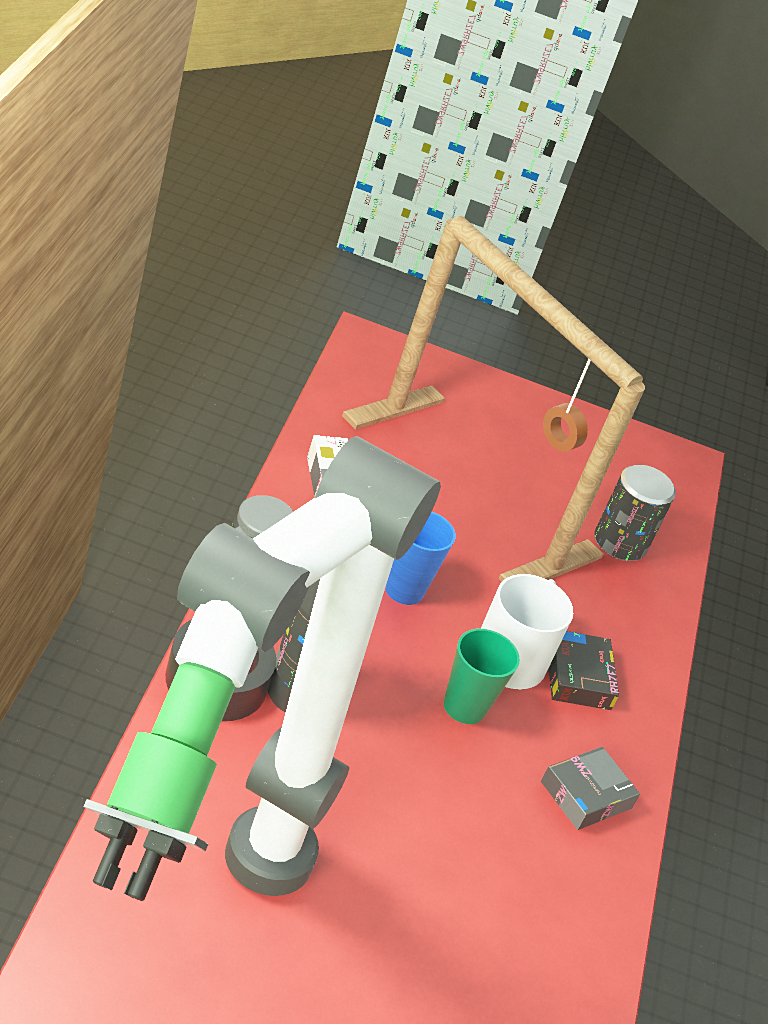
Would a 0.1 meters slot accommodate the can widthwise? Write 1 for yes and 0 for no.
1
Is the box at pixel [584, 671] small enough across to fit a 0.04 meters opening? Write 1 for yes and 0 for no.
0
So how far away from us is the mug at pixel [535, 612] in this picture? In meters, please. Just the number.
2.00
